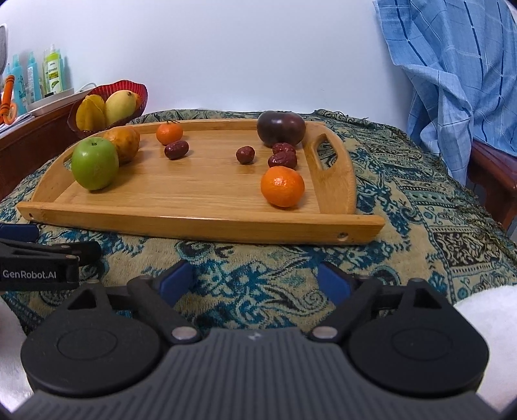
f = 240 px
1. Would the orange fruit at (282, 185) be too wide for fingers opened to 60 mm? Answer in JSON.
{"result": false}
2. I need the orange fruit at (282, 185) at the bamboo tray at (203, 196). Do I move it left or right in the picture? Answer in JSON.
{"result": "left"}
3. Using the green apple as the anchor, say whether the bamboo tray at (203, 196) is right or left of it in the image. Answer in JSON.
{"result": "right"}
4. Which way, left or right, should the bamboo tray at (203, 196) be dragged across the image to reach the red bowl at (105, 91)? Answer in JSON.
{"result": "left"}
5. The red bowl at (105, 91) is the goal: which vertical direction on screen gets the orange fruit at (282, 185) there? Answer in JSON.
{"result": "up"}
6. hey, quick one: if someone slid the red bowl at (105, 91) over to the orange fruit at (282, 185), would it be getting closer to the camera or farther from it? Answer in JSON.
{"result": "closer"}
